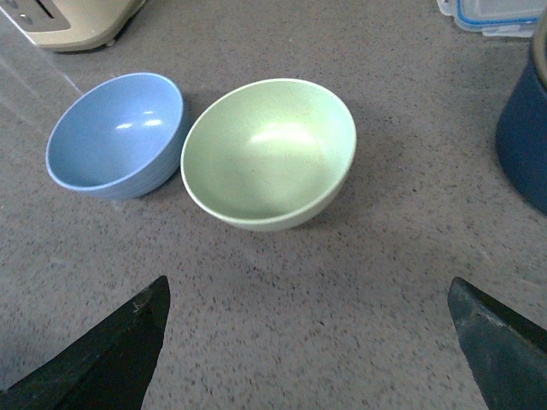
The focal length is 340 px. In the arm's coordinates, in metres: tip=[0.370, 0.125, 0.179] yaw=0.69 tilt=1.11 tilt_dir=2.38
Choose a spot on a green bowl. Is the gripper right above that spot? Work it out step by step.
Green bowl: at (270, 154)
Spot straight below the gripper: (338, 363)
Gap right in the image ≈ -0.043 m
Gap up in the image ≈ 0.170 m
Image right, in the arm's axes = (cos(yaw), sin(yaw)) = (cos(0.69), sin(0.69)) = (0.771, 0.637)
Image up, in the arm's axes = (-sin(yaw), cos(yaw)) = (-0.637, 0.771)
Move = gap right * image right + gap up * image up = -0.043 * (0.771, 0.637) + 0.170 * (-0.637, 0.771) = (-0.141, 0.104) m
New position = tip + move = (0.370, 0.125) + (-0.141, 0.104) = (0.229, 0.229) m
Length of the move = sqrt((-0.141)^2 + 0.104^2) = 0.175 m
Lined up (within 0.02 m)? 0.175 >= 0.02, so no
